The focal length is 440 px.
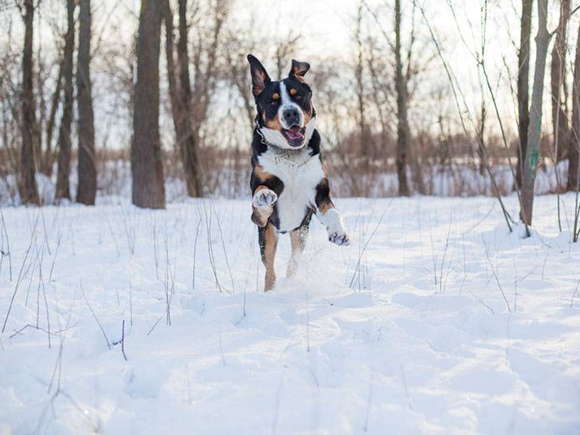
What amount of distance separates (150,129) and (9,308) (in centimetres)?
632

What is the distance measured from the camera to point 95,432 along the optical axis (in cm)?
152

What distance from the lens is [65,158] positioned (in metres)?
12.1

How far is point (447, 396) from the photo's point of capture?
1.72m

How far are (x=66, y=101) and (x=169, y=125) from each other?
6456 mm

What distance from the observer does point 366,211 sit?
8486 mm

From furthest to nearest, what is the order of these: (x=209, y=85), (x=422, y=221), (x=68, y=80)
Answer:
(x=209, y=85) > (x=68, y=80) > (x=422, y=221)

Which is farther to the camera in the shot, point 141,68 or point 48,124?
point 48,124

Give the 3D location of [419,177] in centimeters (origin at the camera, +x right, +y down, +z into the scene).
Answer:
(455, -141, 1543)

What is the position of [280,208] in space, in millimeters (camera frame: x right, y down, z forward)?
(-72, -66, 3414)

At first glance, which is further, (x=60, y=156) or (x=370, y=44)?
(x=370, y=44)

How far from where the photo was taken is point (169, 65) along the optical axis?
1347cm

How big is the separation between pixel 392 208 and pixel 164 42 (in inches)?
359

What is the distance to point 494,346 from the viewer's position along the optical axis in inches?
83.7

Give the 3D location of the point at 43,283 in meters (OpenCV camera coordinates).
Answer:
(-1.74, 0.47, 3.12)

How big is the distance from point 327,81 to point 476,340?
17232 millimetres

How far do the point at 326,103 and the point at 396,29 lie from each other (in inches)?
192

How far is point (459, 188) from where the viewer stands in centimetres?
1380

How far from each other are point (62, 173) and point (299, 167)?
1085 cm

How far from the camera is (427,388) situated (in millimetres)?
1788

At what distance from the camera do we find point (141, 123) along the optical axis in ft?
27.5

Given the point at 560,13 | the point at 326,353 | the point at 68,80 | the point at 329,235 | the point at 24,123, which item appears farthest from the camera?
the point at 68,80

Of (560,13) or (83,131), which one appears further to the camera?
(83,131)
